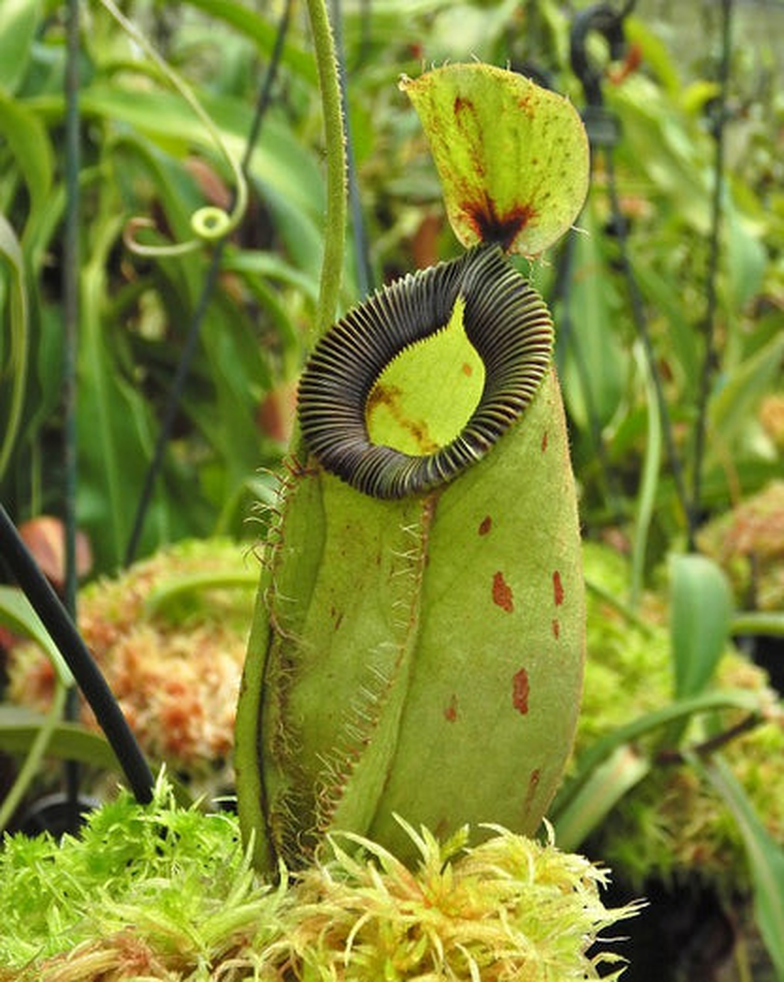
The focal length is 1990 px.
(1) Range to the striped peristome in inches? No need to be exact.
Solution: roughly 15 inches
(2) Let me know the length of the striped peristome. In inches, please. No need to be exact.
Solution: roughly 2 inches
